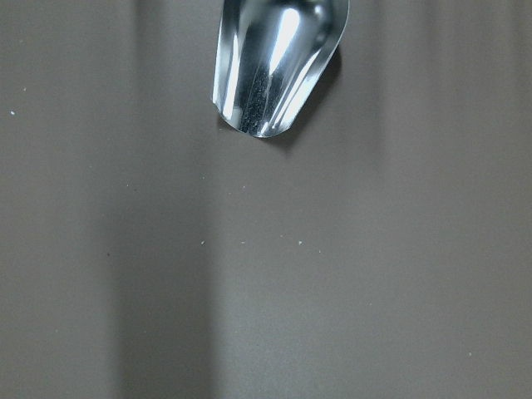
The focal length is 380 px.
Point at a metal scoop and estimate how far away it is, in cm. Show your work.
Pixel: (278, 45)
Edge pixels: (216, 59), (323, 70)
Size in the image = √((323 - 216)² + (70 - 59)²) = 108 px
Actual size ≈ 8.8 cm
Depth = focal length · actual size / size in the image = 380 · 8.8 / 108 = 31.0 cm
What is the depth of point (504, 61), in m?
0.331
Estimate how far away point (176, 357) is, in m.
0.337
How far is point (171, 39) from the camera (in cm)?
33.4
